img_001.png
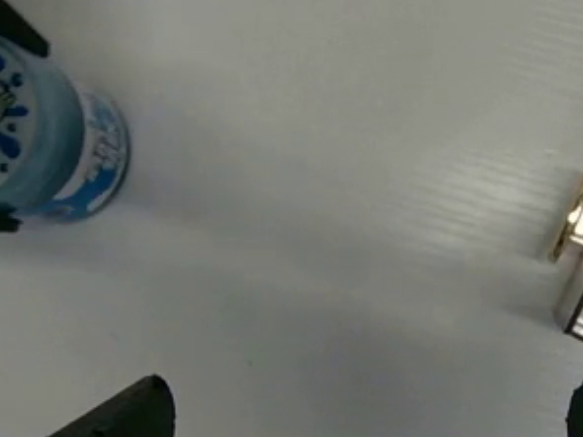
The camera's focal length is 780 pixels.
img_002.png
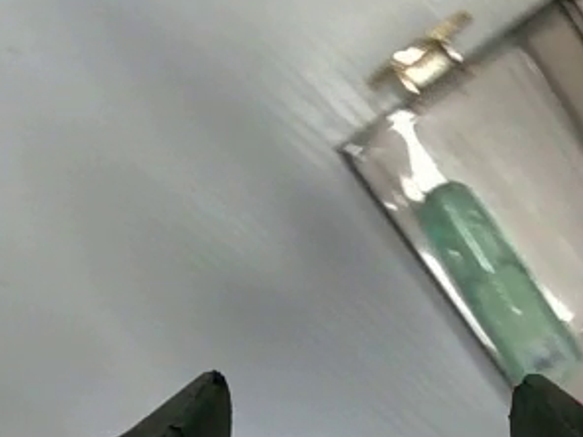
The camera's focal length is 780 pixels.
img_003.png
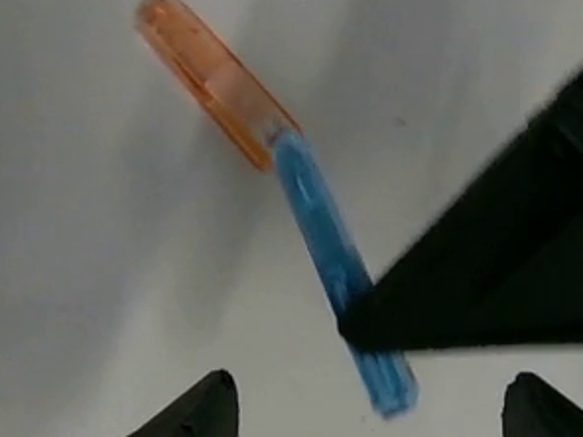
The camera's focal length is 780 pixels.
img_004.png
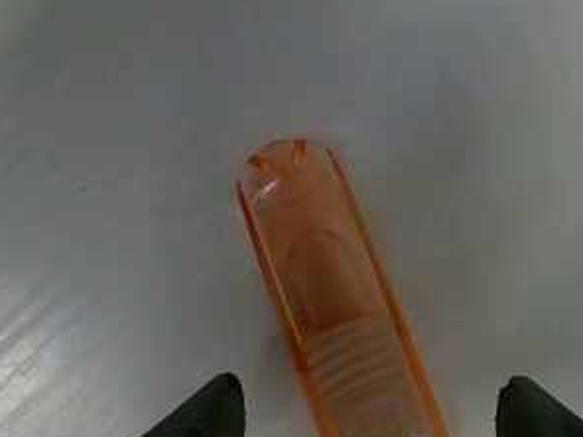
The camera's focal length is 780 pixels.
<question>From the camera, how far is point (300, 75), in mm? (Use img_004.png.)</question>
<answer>~152 millimeters</answer>
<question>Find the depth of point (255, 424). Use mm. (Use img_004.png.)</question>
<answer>~165 millimeters</answer>
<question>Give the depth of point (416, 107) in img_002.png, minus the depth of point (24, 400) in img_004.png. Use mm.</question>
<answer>128 millimeters</answer>
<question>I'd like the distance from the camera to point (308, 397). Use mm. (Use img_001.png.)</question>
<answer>~326 millimeters</answer>
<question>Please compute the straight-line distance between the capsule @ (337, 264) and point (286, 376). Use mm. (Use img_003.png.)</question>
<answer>~154 millimeters</answer>
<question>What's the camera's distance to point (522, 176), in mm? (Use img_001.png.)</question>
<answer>~307 millimeters</answer>
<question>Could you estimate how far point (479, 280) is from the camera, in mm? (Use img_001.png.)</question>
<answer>~309 millimeters</answer>
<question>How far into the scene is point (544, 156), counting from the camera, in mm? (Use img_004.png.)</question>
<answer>~161 millimeters</answer>
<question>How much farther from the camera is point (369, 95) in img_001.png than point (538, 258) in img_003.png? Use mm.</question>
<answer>138 millimeters</answer>
